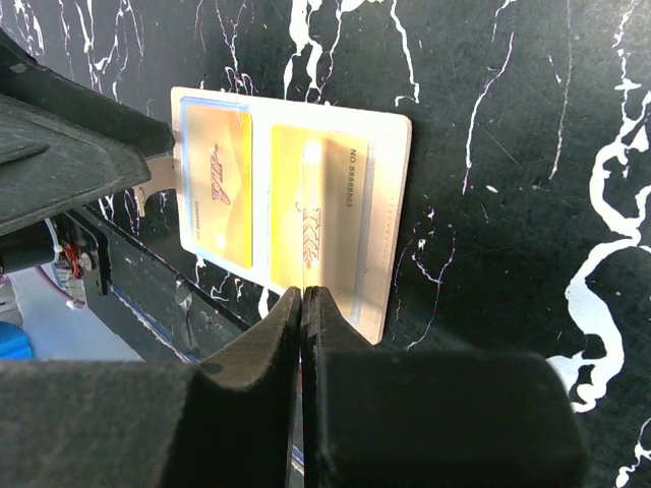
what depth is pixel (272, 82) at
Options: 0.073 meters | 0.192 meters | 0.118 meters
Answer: 0.192 meters
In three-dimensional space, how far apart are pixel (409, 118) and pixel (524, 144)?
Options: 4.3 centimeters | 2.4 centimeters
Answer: 4.3 centimeters
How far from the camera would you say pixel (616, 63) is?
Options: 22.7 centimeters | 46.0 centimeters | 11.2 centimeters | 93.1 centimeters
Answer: 11.2 centimeters
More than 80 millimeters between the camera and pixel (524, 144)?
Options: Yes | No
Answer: Yes
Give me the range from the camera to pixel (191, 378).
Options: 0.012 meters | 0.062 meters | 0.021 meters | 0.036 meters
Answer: 0.036 meters
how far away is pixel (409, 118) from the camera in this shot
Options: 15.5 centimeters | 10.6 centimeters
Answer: 15.5 centimeters
